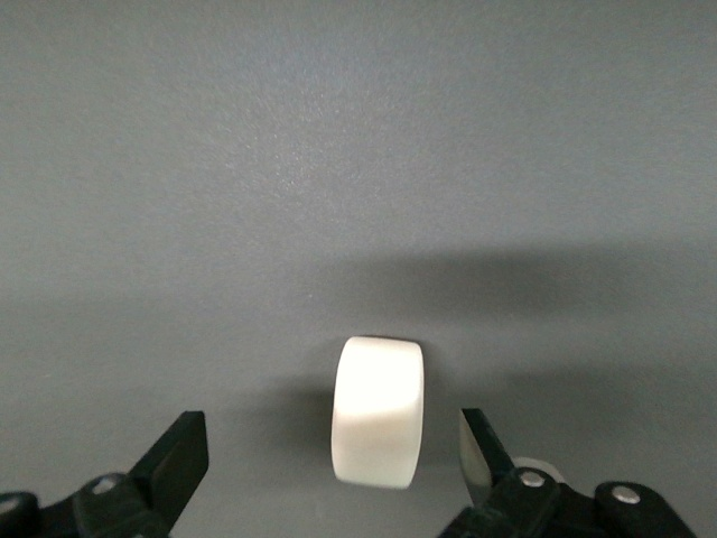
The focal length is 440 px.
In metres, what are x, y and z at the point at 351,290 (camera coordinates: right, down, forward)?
(-0.005, 0.008, 0.197)

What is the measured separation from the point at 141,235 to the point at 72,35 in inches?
3.70

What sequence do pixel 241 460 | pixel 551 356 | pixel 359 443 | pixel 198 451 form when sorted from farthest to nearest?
pixel 241 460
pixel 551 356
pixel 359 443
pixel 198 451

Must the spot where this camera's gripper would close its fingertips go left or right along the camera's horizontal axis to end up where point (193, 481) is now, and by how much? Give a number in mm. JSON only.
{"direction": "left", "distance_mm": 45}

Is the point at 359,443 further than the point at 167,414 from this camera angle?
No

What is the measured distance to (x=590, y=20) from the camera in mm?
172

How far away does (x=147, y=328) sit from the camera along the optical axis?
0.687ft

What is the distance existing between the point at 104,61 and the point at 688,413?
30.3cm

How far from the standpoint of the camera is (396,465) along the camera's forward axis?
0.167m

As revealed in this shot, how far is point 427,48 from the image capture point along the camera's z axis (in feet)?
0.589

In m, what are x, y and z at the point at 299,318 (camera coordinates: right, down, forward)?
(-0.029, 0.021, 0.201)

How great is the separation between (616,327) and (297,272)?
142 mm

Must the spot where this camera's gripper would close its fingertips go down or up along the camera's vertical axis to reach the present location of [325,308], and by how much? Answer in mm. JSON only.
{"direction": "up", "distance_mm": 46}

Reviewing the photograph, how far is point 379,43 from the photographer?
181 millimetres

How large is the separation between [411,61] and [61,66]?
0.522 ft

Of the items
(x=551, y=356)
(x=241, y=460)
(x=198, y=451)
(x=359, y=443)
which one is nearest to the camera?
(x=198, y=451)

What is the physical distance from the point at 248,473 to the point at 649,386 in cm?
19.1

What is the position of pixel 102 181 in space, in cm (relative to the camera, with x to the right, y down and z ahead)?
(-12.2, -4.3, 20.2)

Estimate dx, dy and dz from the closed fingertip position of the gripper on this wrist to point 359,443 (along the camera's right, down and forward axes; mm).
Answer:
(9, 3, 3)

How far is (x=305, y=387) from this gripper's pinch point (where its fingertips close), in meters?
0.045

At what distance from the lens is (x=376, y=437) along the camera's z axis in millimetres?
166

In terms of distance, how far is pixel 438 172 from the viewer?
0.609 ft

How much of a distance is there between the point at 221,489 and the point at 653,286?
8.77 inches

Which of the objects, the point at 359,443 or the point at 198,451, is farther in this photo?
the point at 359,443

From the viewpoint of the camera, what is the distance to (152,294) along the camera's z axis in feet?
0.678

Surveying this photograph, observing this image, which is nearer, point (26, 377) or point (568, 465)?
point (568, 465)

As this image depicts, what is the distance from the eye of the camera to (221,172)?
19.5 cm
